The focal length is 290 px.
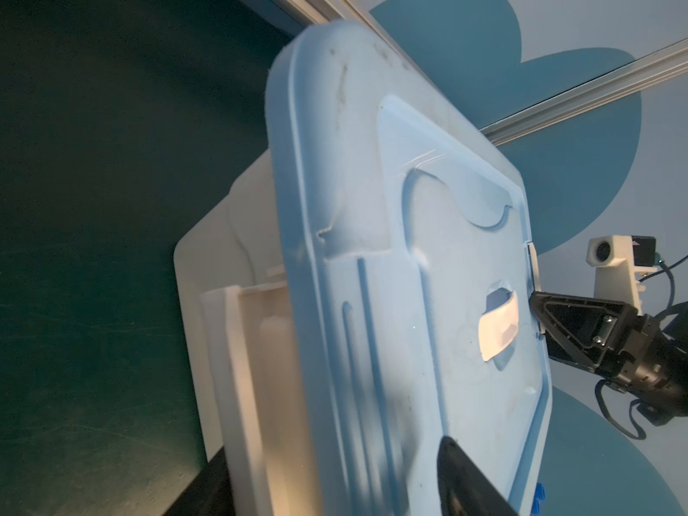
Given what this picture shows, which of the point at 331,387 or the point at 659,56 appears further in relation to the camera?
the point at 659,56

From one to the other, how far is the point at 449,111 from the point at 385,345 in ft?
0.422

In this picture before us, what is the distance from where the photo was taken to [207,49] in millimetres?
248

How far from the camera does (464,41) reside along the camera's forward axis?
40.7 centimetres

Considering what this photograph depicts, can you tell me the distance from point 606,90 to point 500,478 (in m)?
0.636

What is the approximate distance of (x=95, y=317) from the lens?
0.541 feet

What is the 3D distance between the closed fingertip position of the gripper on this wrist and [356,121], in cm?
9.7

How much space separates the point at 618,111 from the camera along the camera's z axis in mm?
534

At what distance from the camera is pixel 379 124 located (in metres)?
0.103

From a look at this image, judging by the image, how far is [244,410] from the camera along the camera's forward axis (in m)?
0.071

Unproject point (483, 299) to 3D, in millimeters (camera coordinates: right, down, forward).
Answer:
(86, 25, 178)

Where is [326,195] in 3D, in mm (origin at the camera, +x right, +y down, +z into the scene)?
(-5, -15, 79)

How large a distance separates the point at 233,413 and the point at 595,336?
12.75 inches

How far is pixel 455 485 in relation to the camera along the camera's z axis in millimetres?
74

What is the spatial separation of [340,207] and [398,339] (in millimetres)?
43

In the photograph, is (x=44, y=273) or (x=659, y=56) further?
(x=659, y=56)

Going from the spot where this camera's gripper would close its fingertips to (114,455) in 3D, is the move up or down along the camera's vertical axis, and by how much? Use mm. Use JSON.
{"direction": "down", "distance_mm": 50}

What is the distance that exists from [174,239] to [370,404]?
0.187 m

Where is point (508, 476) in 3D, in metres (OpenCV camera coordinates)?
(0.106, 0.131, 0.177)

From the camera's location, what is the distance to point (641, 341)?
0.840 feet

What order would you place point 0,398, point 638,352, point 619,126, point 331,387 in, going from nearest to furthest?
point 331,387 → point 0,398 → point 638,352 → point 619,126

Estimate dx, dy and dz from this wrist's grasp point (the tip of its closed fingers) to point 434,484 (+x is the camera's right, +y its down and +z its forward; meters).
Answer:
(0.035, 0.019, 0.011)

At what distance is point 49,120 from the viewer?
165 millimetres

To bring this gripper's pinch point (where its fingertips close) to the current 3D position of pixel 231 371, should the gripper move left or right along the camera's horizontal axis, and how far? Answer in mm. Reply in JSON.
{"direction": "left", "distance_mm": 27}

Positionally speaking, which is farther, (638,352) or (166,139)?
(638,352)

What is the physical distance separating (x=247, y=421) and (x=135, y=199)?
180 millimetres

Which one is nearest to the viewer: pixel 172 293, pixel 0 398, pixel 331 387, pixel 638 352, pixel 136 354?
pixel 331 387
